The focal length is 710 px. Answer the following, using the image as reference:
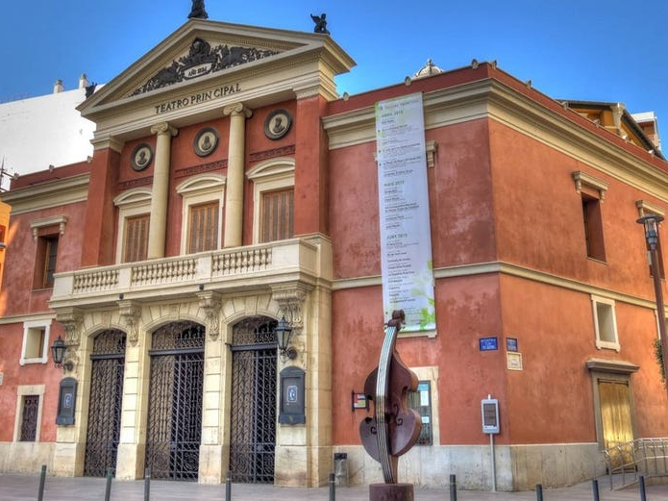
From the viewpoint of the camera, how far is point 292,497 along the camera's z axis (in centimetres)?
1438

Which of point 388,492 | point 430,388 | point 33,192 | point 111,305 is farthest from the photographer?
point 33,192

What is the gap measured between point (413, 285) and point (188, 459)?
25.0 feet

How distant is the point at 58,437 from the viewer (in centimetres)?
2037

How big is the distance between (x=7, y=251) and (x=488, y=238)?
1740 cm

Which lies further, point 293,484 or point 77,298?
point 77,298

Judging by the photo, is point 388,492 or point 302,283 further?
point 302,283

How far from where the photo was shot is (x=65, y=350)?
21.0 metres

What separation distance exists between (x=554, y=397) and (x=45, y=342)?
51.3 feet

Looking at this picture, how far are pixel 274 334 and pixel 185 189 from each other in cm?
560

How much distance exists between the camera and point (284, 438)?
17.2 m

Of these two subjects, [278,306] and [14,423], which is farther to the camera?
[14,423]

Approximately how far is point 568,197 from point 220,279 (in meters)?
9.62

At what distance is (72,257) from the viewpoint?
2337cm

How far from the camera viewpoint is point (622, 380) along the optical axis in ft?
63.0

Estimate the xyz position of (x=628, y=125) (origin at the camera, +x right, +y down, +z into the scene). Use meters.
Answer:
(10.54, -4.48, 25.40)

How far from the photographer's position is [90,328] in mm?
20751

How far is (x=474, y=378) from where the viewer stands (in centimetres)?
1616

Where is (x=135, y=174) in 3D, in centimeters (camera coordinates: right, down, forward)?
(-632, -241, 2249)

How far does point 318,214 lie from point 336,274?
163 cm

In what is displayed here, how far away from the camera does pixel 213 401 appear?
59.3 feet

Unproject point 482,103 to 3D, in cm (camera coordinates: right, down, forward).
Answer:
(365, -363, 1748)

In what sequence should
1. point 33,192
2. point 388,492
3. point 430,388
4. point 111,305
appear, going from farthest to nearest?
point 33,192, point 111,305, point 430,388, point 388,492
